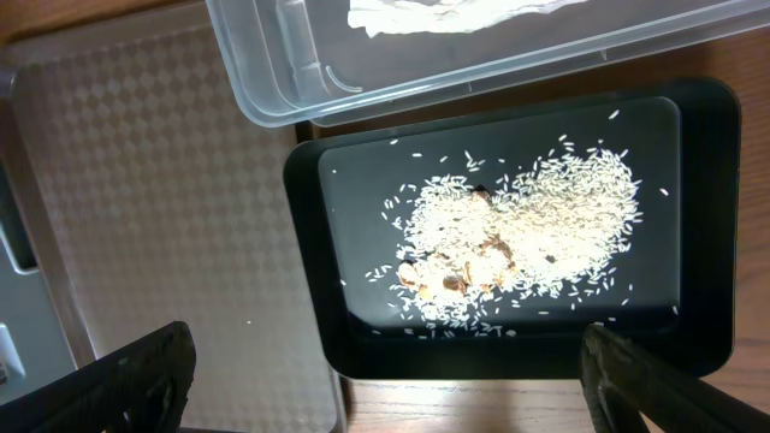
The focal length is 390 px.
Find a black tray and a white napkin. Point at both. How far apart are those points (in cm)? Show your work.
Black tray: pixel (675, 126), depth ≈ 24.6 cm
White napkin: pixel (389, 19), depth ≈ 24.5 cm
Difference in the image plane ≈ 19.4 cm
Depth difference = 24.6 - 24.5 = 0.1 cm
Total distance = √(difference in the image plane² + depth difference²) = √(19.4² + 0.1²) = 19.4 cm
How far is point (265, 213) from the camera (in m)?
0.328
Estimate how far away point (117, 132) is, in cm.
34.1
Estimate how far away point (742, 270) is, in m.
0.261
